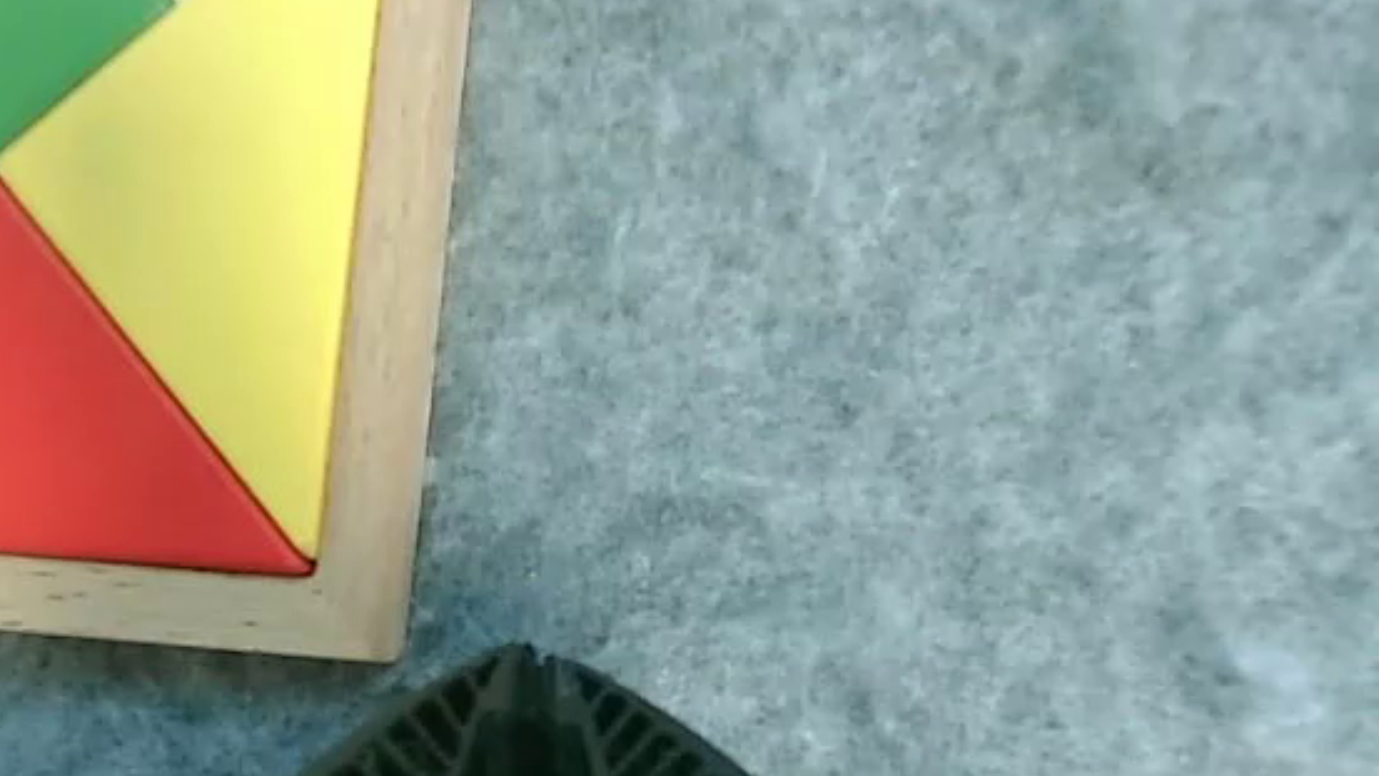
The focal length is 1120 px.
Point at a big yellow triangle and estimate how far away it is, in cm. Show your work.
Pixel: (190, 178)
Edge pixels: (2, 173), (354, 212)
Apparent size = √((354 − 2)² + (212 − 173)²) = 354 px
Physical size ≈ 4.6 cm
Distance = focal length × physical size / apparent size = 1120 × 4.6 / 354 = 14.6 cm
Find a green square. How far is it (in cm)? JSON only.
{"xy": [8, 3], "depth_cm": 14.8}
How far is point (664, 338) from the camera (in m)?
0.143
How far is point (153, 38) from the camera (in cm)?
14.6
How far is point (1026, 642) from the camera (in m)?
0.133
